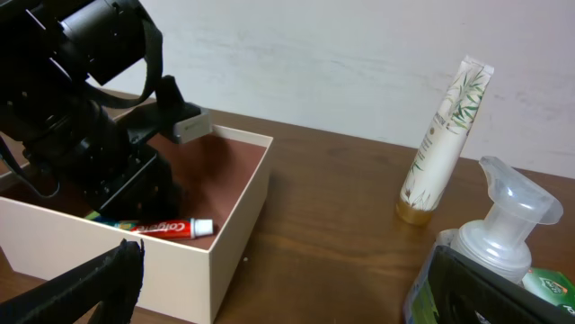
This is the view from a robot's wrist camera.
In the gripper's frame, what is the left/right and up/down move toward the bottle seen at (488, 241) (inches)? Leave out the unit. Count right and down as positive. 5.1, 2.0
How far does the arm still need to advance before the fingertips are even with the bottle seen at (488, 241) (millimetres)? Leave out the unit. 75
